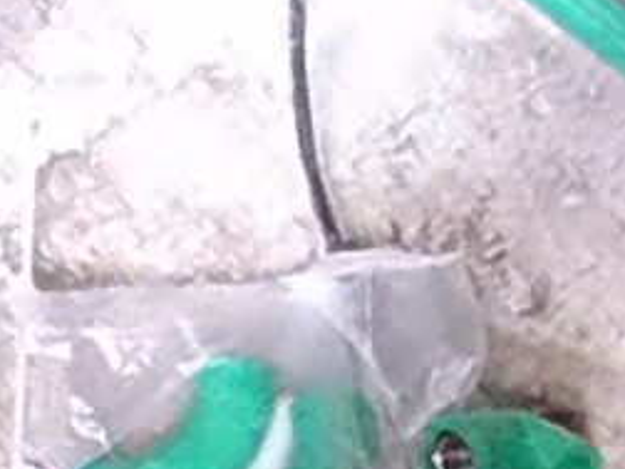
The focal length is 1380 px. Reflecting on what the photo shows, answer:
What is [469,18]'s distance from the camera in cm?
72.3

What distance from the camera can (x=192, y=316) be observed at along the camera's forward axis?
2.006 feet

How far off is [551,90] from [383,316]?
16.6 centimetres

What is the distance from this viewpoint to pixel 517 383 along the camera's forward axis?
2.157 ft

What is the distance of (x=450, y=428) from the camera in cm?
60.5

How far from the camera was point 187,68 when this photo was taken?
2.251 ft

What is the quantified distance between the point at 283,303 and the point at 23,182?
140 millimetres

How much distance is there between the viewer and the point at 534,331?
26.15 inches

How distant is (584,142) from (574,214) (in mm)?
38

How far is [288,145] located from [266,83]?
0.035m

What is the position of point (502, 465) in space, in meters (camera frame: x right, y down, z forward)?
(0.078, 0.098, 0.604)

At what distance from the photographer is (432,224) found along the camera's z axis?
26.76 inches

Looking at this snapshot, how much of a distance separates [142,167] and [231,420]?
142 millimetres

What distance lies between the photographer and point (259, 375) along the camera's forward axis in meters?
0.604

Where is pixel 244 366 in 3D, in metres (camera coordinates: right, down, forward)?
(-0.029, 0.057, 0.603)

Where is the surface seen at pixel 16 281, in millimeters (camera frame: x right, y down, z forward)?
(-137, 21, 633)

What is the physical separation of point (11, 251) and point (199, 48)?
0.140 m

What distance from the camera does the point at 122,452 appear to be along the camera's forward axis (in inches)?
22.76
